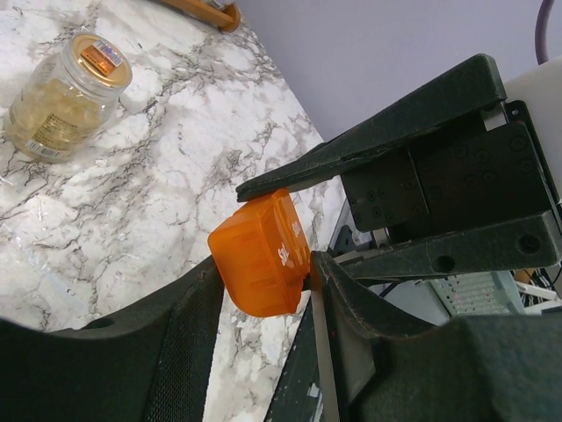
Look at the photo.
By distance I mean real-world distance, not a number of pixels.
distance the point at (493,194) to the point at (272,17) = 66.0 centimetres
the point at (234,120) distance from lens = 48.7 centimetres
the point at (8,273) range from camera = 21.1 centimetres
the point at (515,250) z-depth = 13.8 centimetres
